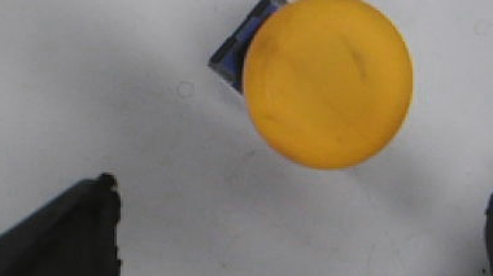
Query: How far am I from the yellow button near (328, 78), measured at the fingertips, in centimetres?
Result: 4.0
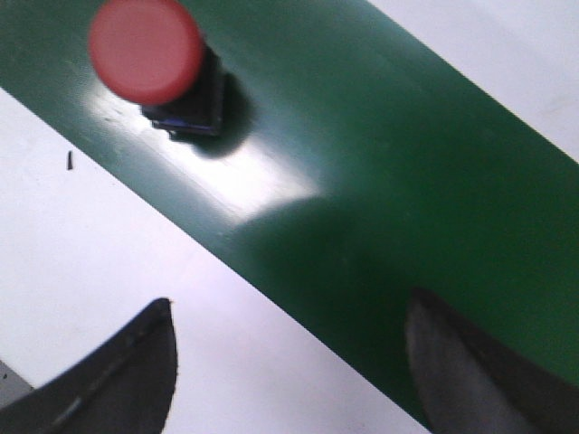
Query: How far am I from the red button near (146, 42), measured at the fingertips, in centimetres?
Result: 10.8
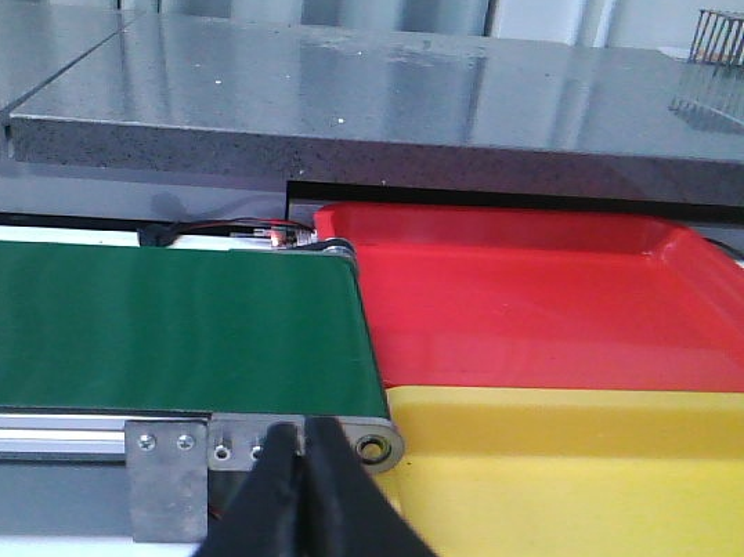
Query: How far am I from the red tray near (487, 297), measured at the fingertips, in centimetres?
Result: 43.6
